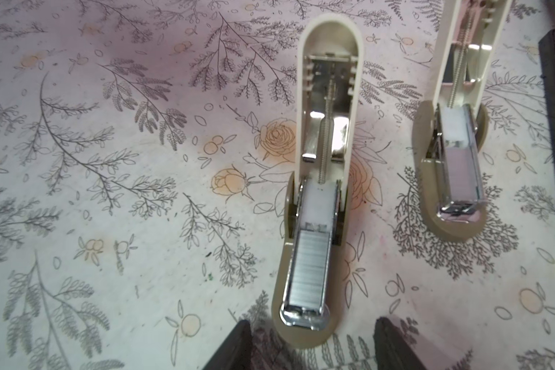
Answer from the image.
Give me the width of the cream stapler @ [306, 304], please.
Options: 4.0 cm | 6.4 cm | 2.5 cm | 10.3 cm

2.5 cm

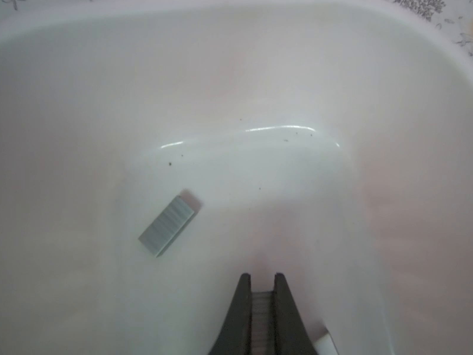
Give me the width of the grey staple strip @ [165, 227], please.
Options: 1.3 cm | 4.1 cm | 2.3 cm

1.3 cm

